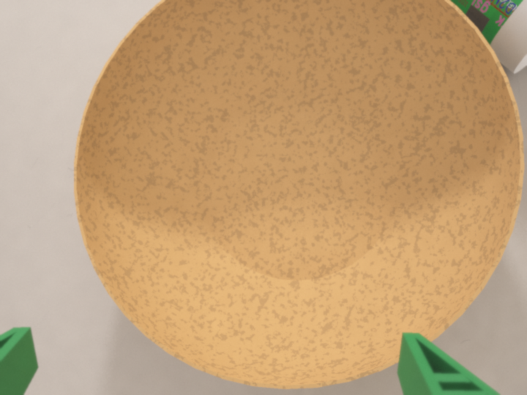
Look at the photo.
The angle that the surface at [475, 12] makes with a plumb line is 20°.
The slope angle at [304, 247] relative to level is 0°.
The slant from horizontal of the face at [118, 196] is 59°.
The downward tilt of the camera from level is 75°.
